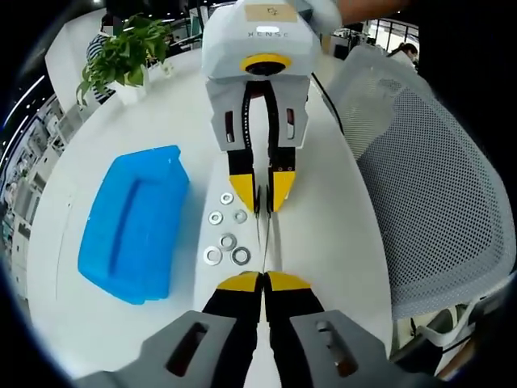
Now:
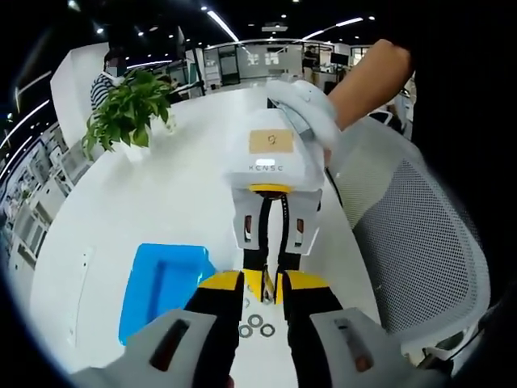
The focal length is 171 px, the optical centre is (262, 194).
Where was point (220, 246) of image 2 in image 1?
[201, 159]
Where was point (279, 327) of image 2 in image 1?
[257, 254]
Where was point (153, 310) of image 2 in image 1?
[118, 236]
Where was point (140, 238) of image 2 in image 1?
hidden
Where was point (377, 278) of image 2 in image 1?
[381, 215]
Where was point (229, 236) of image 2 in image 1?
[212, 149]
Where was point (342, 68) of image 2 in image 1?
[357, 35]
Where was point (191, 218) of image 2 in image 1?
[175, 137]
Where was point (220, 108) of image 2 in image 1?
hidden
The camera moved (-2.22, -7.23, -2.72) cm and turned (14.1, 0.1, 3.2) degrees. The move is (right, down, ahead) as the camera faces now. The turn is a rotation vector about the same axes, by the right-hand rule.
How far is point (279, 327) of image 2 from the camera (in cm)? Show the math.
In image 1: (257, 254)
Lens distortion: too large to triangulate
Depth ≈ 16.8 cm
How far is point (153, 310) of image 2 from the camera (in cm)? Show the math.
In image 1: (118, 236)
Lens distortion: too large to triangulate
Depth ≈ 17.4 cm
